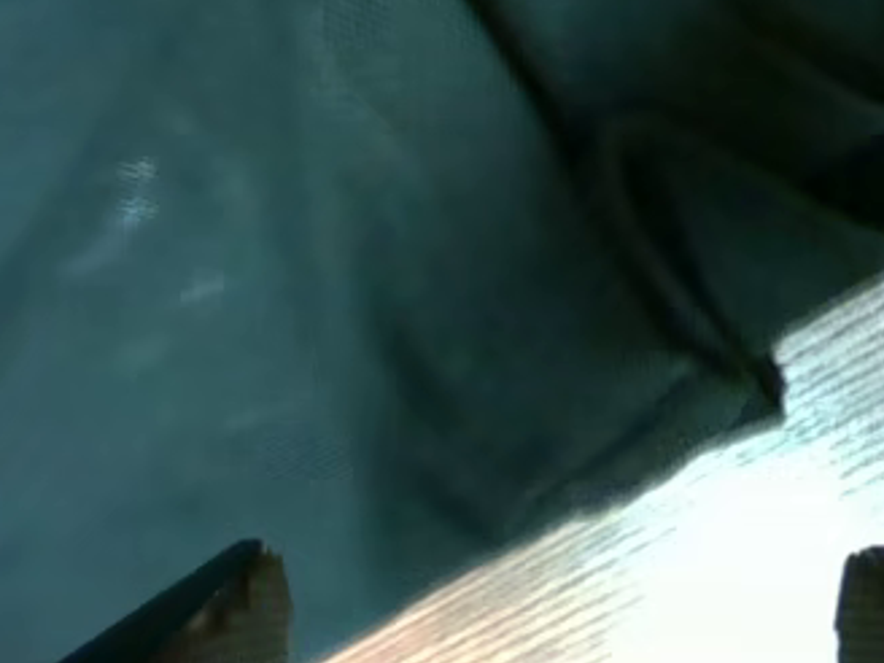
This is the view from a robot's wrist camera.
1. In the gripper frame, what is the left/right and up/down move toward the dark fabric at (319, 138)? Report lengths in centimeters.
3.7 centimeters left and 3.4 centimeters up
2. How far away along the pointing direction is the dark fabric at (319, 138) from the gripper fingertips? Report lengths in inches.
2.3 inches
